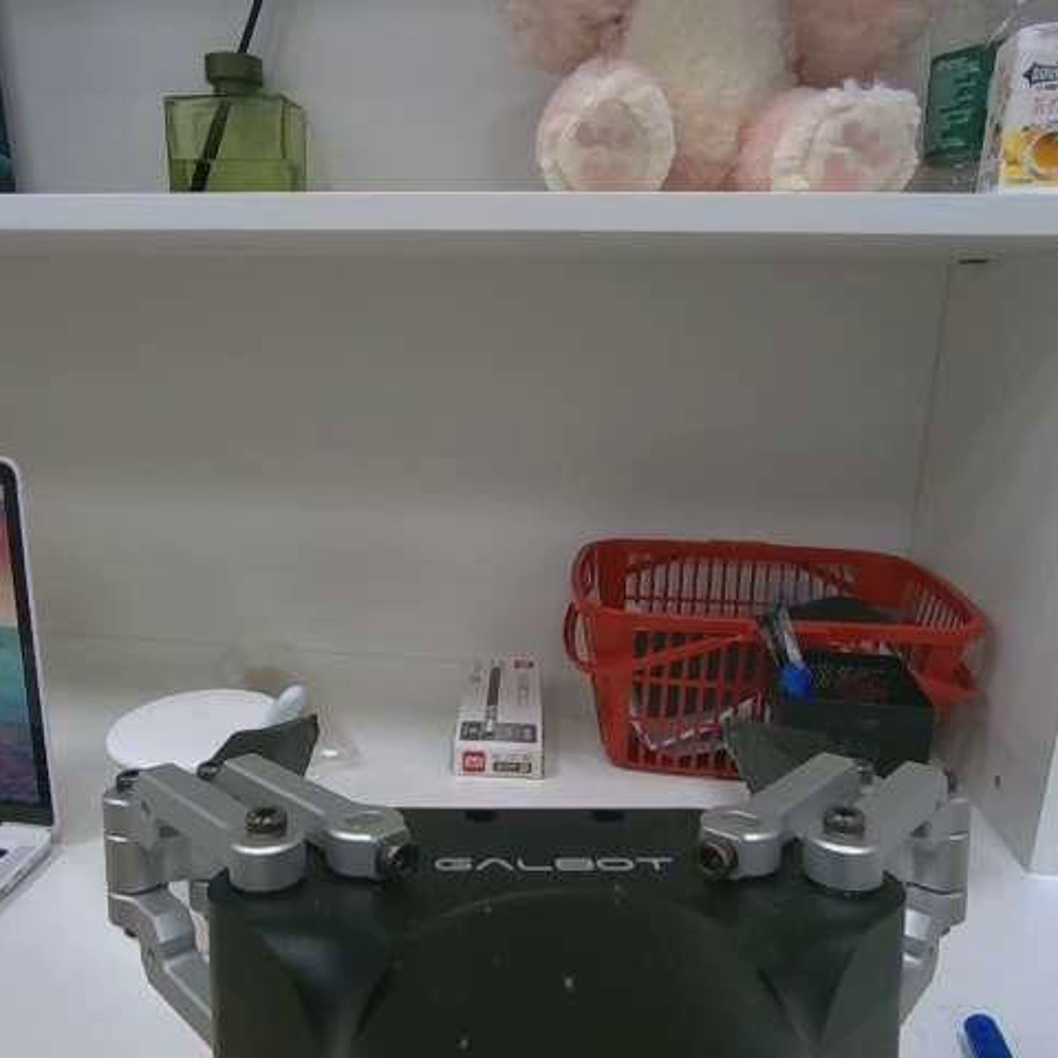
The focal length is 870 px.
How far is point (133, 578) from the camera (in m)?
0.754
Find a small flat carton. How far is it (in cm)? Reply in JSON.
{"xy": [497, 719], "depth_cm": 58.1}
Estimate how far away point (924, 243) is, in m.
0.433
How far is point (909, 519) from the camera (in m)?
0.654
